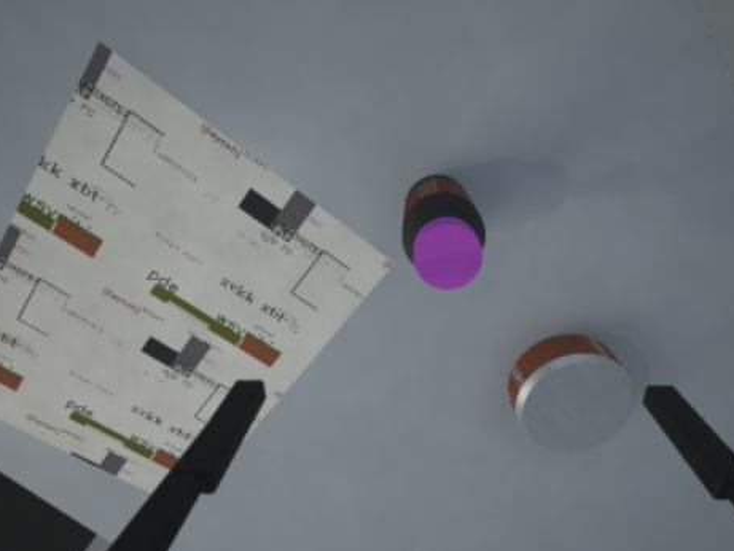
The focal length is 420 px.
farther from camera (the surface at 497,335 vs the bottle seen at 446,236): the surface at 497,335
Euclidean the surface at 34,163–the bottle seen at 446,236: 268 millimetres
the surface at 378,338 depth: 312 millimetres
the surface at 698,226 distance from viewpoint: 254 millimetres
